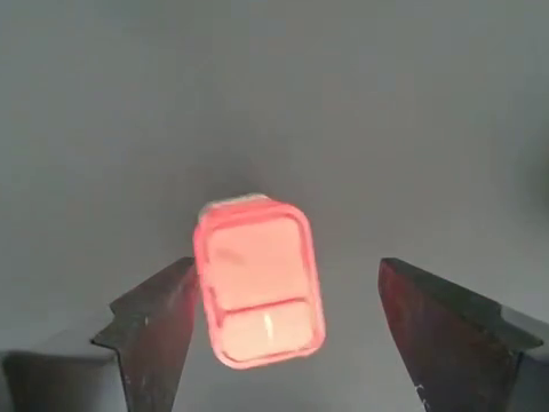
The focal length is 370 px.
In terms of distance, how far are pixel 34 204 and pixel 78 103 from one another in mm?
65

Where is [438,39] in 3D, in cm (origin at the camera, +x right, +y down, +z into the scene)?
(10.4, -10.6, 24.2)

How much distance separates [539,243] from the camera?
0.27 metres

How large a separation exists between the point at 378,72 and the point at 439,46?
0.146 feet

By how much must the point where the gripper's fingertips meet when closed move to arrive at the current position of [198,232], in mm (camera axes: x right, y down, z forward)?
(-35, -8, 40)

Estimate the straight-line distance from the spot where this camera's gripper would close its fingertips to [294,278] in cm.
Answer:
4.7

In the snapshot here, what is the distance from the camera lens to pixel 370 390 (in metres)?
0.26

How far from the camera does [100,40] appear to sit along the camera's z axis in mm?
208

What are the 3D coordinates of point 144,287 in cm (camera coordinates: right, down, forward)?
(-2.9, 1.8, 8.0)

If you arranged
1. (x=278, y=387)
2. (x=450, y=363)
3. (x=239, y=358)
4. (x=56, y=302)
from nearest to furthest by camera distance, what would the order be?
(x=450, y=363) < (x=239, y=358) < (x=56, y=302) < (x=278, y=387)

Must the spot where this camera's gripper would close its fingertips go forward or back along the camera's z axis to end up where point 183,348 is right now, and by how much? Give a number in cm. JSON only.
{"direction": "back", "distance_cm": 1.9}

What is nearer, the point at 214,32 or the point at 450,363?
the point at 450,363

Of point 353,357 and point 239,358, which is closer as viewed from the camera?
point 239,358

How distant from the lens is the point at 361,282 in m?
0.25

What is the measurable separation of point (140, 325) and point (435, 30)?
0.835 ft

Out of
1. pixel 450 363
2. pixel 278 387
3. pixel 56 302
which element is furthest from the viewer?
pixel 278 387

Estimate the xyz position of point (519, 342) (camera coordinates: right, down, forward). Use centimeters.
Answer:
(4.3, 2.4, 6.7)

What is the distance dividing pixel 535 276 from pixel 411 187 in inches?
4.52

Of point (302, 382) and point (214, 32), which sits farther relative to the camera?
point (302, 382)

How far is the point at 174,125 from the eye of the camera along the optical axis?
0.22 meters

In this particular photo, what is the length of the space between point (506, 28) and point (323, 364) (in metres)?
0.25

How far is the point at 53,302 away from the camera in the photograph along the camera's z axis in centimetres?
21.7

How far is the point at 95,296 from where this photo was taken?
0.22 meters

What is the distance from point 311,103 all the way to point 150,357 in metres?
0.19

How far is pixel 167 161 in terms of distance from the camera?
0.724 ft

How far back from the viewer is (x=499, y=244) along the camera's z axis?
0.26m

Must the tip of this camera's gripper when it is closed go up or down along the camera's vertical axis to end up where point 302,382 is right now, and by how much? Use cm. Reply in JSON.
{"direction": "down", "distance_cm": 9.9}
